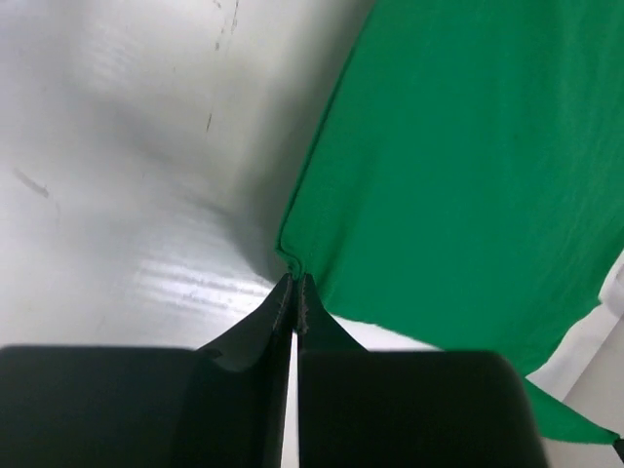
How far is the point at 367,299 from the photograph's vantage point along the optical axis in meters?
0.261

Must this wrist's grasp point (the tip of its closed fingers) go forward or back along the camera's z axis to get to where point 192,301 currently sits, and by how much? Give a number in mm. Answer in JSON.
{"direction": "forward", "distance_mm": 41}

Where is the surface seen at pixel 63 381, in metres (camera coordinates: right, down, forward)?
(-0.021, 0.012, 0.032)

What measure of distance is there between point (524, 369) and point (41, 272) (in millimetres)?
538

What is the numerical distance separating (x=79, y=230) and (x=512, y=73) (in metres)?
0.256

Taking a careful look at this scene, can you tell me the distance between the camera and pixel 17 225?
13.6 cm

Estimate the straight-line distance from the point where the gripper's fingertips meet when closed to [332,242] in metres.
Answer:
0.072

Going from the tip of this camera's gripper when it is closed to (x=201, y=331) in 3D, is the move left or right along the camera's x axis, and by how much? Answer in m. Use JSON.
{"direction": "left", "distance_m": 0.052}

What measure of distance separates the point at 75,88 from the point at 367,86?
126 millimetres

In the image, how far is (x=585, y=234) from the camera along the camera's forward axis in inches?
16.94

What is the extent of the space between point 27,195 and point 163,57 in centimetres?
6.9

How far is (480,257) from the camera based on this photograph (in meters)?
0.320

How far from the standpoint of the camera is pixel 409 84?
20.2 cm

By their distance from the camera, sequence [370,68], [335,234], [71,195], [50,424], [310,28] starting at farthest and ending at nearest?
[335,234] → [370,68] → [310,28] → [71,195] → [50,424]

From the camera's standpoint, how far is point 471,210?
0.927 ft

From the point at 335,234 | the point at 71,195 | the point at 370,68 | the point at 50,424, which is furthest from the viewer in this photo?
the point at 335,234

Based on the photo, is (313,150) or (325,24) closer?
(325,24)

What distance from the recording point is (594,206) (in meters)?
0.411

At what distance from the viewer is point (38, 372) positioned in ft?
0.107

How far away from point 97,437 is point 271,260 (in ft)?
0.583

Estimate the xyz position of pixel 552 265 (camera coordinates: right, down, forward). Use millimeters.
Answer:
(261, 30, 412)

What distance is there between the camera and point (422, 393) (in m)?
0.032

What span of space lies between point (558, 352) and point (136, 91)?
680mm

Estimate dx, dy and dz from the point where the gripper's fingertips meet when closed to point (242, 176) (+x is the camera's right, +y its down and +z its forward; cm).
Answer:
(-2.6, -4.5, 2.8)

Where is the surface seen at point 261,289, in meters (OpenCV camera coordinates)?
(-0.028, 0.028, 0.211)

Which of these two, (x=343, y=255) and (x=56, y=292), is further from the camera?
(x=343, y=255)

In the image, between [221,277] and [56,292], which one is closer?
[56,292]
